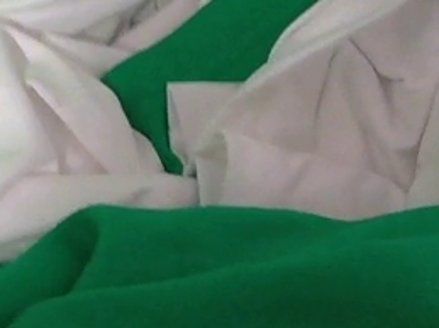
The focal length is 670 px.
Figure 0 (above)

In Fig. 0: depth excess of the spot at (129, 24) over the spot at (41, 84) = 1.7 inches
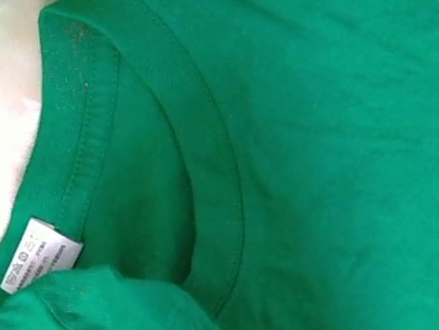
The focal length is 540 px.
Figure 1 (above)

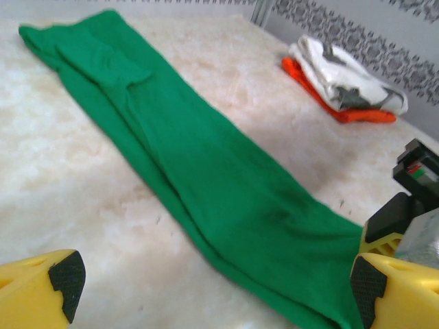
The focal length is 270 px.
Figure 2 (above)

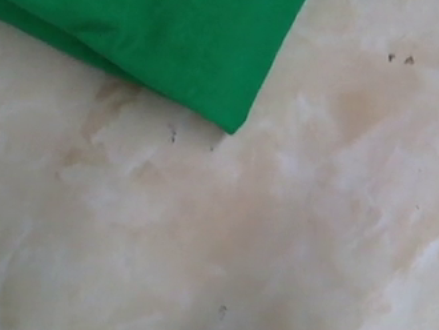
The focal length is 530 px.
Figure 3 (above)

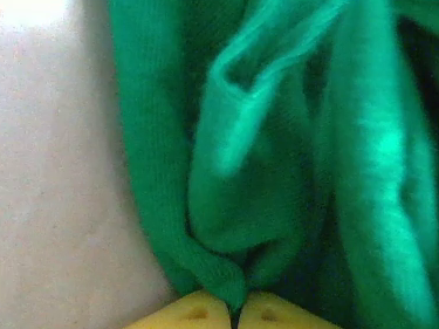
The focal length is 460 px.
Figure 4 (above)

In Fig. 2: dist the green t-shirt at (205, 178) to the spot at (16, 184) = 7.4 inches
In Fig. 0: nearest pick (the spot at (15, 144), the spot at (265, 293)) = The spot at (265, 293)
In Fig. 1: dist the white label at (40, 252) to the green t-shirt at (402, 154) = 6.0 inches
